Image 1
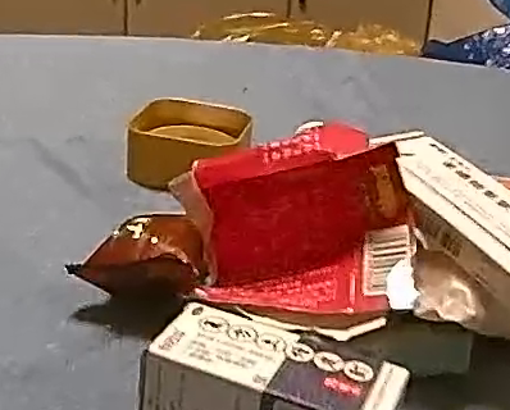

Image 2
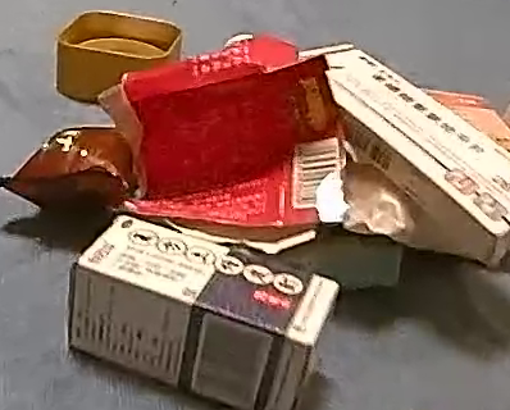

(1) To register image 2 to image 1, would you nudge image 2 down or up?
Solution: Down.
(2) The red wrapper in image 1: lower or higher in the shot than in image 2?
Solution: Lower.
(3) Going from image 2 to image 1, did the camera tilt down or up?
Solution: Up.
